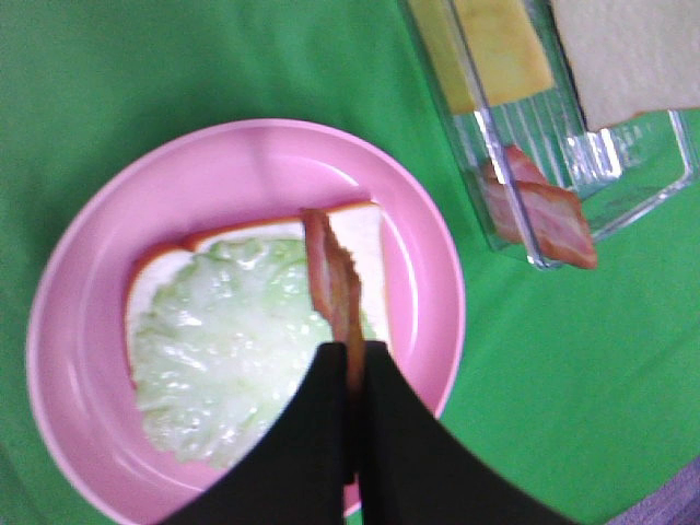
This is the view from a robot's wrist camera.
How far away does pixel (504,300) sit from the point where this was shot? Round it. Answer: 35 cm
How far away does pixel (105,155) sit from the point where this was shot? Round it. Answer: 26 cm
How far away does pixel (613,93) sit from the point where this was shot? Round it. Answer: 34 cm
How far away does pixel (602,59) sit from the point where this was shot? Round it. Answer: 33 cm
How far away does pixel (571,305) sit from the point where this was shot? Round it. Answer: 37 cm
How far away does pixel (84,433) sit from the point where this was shot? Round it. Answer: 24 cm
What is the depth value of pixel (531,411)? Round it. Answer: 36 cm
